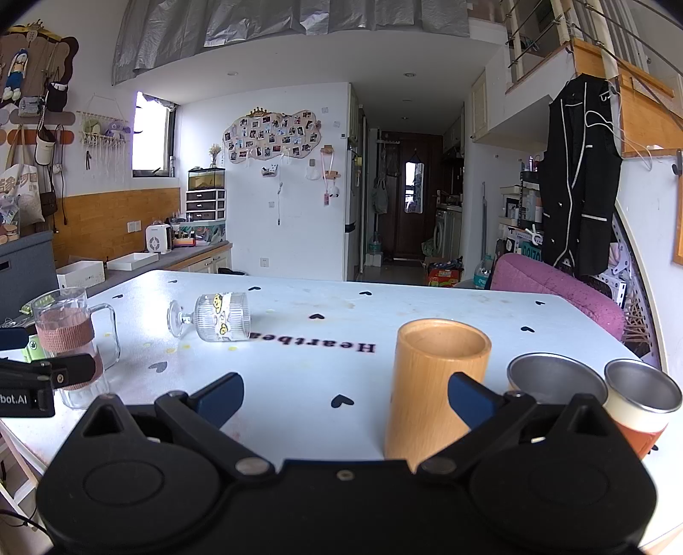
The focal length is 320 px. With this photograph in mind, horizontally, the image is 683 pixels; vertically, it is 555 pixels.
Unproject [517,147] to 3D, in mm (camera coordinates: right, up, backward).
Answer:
(1320, 1166, -2040)

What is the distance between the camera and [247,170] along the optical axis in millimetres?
2660

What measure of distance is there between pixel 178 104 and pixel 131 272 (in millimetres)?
1969

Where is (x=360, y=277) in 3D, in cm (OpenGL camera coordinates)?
(13.5, 23.2, -388.2)

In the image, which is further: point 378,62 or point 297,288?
point 378,62

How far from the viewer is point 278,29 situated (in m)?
1.329

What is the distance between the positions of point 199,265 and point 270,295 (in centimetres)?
199.3

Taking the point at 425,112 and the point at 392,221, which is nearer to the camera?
the point at 425,112

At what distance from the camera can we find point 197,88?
2.122m

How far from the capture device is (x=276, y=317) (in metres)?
0.572

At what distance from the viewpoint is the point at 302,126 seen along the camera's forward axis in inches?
97.72

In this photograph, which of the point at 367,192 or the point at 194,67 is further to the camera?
the point at 367,192

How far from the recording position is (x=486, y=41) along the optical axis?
1270 mm

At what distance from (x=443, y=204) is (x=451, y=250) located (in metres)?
1.014

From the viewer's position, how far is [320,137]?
249.8 cm

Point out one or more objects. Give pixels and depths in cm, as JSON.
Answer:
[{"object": "wooden cup", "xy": [435, 384], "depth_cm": 20.4}, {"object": "pink chair", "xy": [555, 286], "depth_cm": 81.4}]

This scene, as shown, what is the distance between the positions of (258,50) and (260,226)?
159.7 centimetres

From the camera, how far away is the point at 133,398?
0.996 feet
